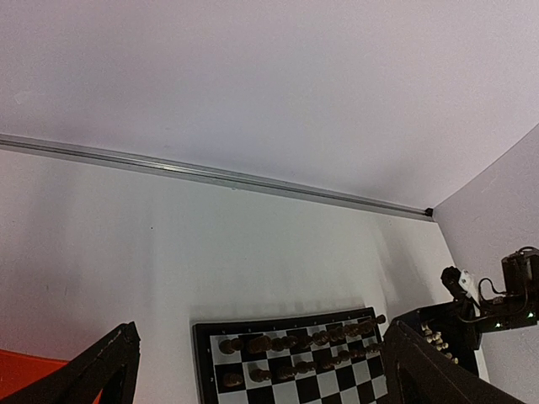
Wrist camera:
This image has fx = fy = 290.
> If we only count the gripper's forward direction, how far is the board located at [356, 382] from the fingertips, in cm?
Still 11.6 cm.
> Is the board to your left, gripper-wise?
No.
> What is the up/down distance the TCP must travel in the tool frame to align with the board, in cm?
Moving 27.4 cm down aligns it.
